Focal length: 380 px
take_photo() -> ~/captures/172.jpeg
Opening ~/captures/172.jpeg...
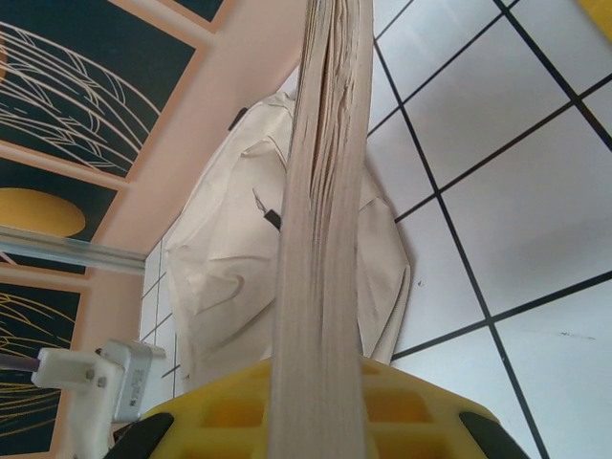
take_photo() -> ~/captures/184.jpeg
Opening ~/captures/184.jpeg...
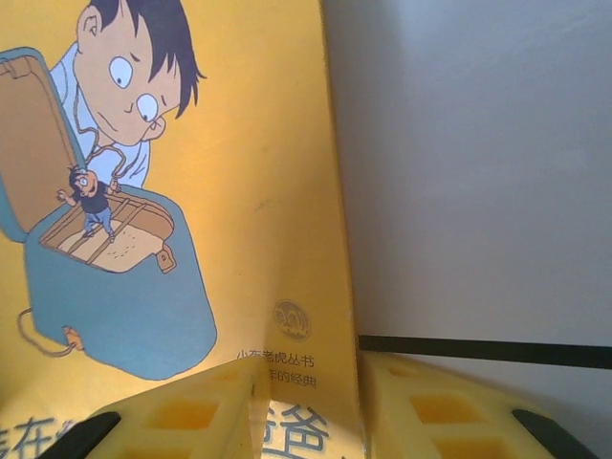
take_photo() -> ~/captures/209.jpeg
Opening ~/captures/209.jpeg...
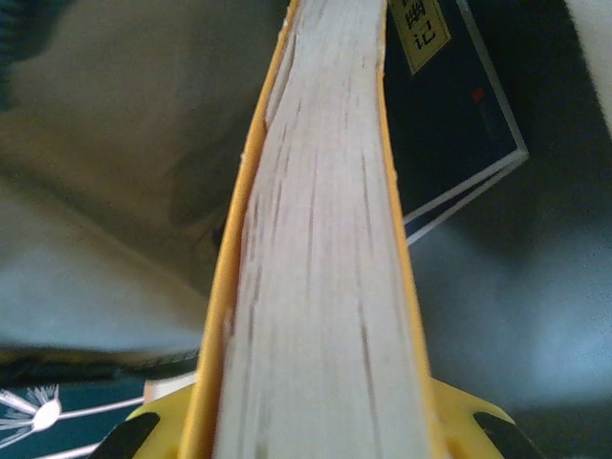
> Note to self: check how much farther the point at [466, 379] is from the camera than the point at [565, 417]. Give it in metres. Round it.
0.04
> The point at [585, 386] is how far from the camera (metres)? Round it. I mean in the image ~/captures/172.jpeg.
0.19
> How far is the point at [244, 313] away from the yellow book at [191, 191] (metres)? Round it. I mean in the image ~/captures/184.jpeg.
0.03
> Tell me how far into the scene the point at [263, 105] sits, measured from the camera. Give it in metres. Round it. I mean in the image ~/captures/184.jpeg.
0.08
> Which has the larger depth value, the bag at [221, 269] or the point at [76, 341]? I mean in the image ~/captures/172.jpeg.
point at [76, 341]
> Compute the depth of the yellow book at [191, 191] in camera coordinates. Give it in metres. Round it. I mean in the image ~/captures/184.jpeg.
0.09
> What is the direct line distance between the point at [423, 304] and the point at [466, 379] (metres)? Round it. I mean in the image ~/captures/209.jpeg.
0.05
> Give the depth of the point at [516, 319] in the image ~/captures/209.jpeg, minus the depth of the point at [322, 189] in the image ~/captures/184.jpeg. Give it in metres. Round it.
0.10
